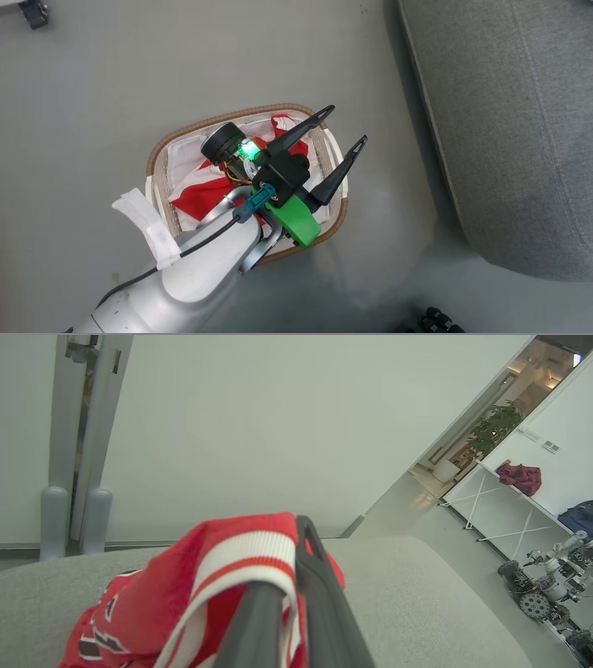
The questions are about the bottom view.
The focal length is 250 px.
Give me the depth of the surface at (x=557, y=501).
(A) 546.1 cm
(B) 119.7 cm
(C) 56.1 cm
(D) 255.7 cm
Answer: D
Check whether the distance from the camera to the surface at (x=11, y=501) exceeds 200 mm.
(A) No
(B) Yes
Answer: B
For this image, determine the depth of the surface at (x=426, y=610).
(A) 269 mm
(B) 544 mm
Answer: B
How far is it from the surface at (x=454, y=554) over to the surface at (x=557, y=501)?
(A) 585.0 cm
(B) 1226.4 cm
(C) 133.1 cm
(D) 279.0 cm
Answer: C
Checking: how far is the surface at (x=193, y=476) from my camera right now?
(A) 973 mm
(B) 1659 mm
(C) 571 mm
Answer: C
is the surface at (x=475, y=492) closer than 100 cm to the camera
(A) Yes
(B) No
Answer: B
